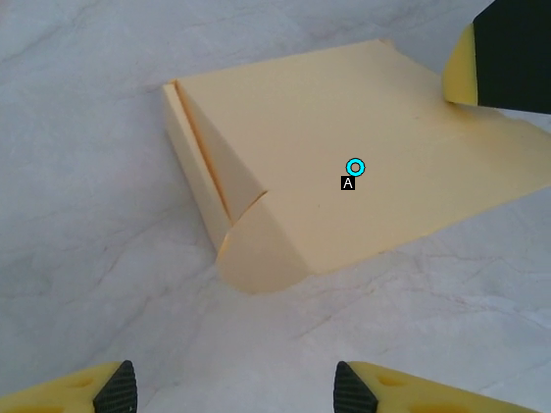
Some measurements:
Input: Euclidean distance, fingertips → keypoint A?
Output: 4.1 inches
